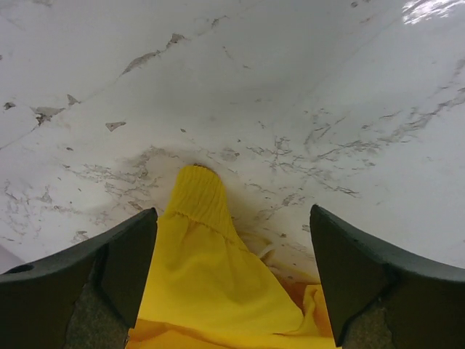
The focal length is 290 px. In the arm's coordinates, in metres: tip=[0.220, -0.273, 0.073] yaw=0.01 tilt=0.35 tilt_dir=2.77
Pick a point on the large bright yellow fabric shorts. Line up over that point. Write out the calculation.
Large bright yellow fabric shorts: at (212, 296)
Spot straight below the gripper: (264, 142)
Gap right in the image ~ -0.008 m
Gap up in the image ~ -0.059 m
Image right, in the arm's axes = (cos(yaw), sin(yaw)) = (cos(0.01), sin(0.01)) = (1.000, 0.010)
Image up, in the arm's axes = (-sin(yaw), cos(yaw)) = (-0.010, 1.000)
Move = gap right * image right + gap up * image up = -0.008 * (1.000, 0.010) + (-0.059) * (-0.010, 1.000) = (-0.007, -0.059) m
New position = tip + move = (0.220, -0.273) + (-0.007, -0.059) = (0.213, -0.332) m
Distance to move = sqrt((-0.007)**2 + (-0.059)**2) = 0.059 m
Lined up before moving (within 0.02 m)? 0.059 >= 0.02, so no
